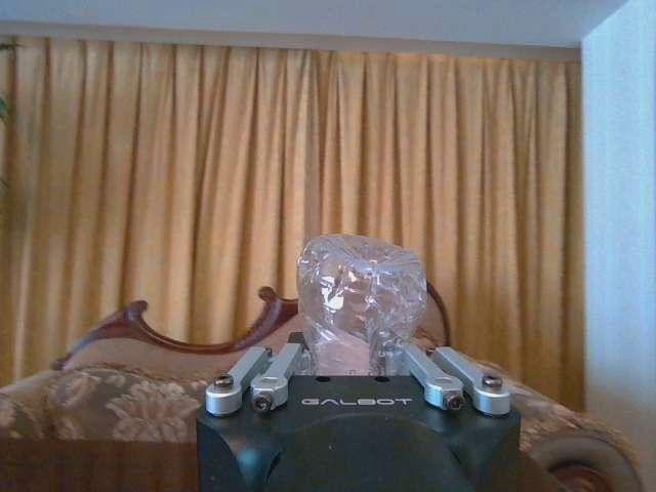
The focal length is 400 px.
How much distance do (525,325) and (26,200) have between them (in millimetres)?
2956

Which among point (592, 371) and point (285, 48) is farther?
point (285, 48)

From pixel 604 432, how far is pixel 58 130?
279.0 cm

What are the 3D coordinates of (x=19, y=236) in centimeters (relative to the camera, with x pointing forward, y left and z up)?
(224.8, 171.7, 6.9)

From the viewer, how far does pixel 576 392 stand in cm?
230.7

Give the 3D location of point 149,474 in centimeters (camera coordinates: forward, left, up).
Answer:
(48.7, 21.4, -27.7)

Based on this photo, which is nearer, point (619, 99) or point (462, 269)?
point (619, 99)

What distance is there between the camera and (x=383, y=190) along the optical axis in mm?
2362

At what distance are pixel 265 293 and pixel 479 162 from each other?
4.922 feet

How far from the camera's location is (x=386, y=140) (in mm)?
2376

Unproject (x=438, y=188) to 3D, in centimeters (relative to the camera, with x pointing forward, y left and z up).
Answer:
(236.7, -67.5, 35.6)

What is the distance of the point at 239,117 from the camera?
2352mm

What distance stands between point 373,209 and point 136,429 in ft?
5.321

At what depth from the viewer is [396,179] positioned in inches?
95.05

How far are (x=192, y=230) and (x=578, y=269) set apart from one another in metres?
2.240

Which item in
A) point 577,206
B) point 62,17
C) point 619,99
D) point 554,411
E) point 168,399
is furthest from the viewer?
point 577,206

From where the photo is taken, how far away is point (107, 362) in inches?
61.35

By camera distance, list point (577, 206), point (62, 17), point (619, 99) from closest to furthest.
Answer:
point (619, 99), point (62, 17), point (577, 206)

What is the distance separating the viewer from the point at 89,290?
2.267 metres

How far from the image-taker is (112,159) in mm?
2297

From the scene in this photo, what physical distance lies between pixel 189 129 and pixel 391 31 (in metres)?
1.228

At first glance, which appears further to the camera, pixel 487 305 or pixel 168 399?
pixel 487 305

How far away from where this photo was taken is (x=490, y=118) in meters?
2.433
